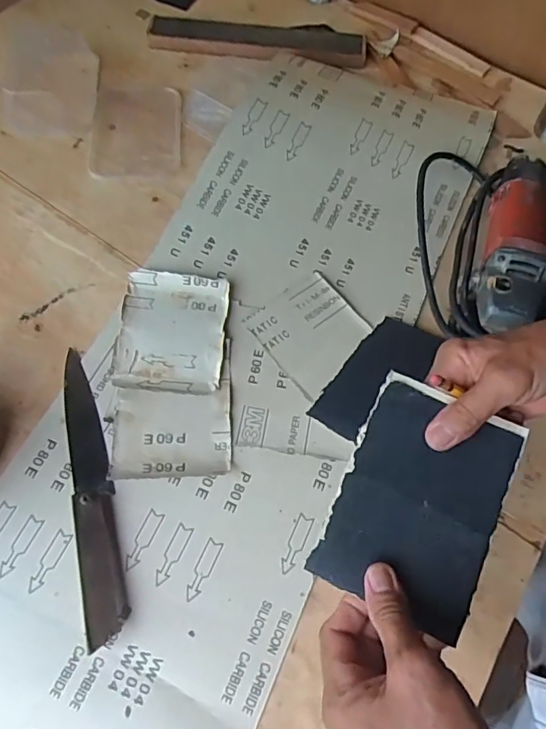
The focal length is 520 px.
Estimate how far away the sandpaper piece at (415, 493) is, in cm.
35.9
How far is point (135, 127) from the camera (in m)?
0.69
